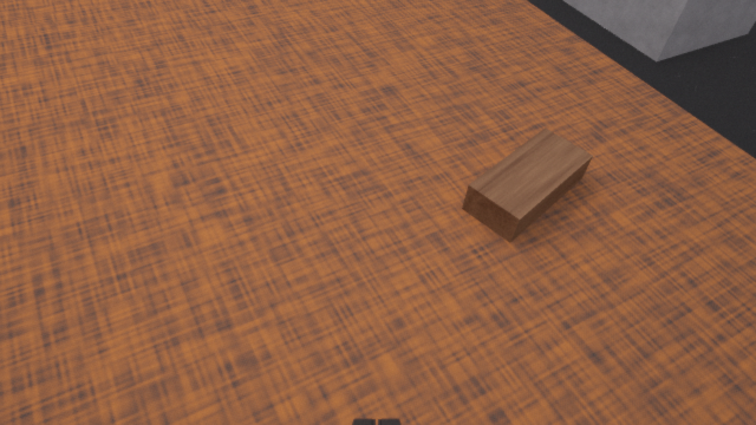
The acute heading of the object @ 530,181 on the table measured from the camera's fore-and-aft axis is 40 deg.
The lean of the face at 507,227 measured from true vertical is 0 deg.
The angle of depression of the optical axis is 47 deg.
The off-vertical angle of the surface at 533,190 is 90 deg.
